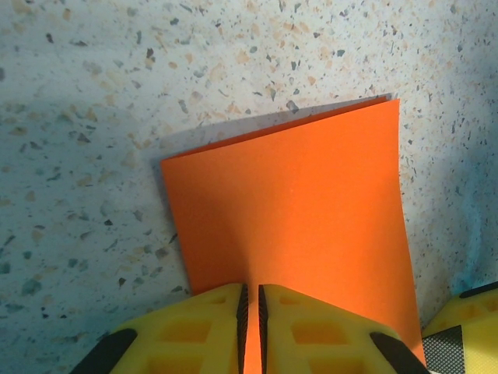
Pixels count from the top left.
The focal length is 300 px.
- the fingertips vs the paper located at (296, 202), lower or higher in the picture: lower
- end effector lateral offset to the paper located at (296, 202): 1.4 centimeters to the right
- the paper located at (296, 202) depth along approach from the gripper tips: 1.9 centimeters
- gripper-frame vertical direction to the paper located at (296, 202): up
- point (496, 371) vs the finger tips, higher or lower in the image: lower
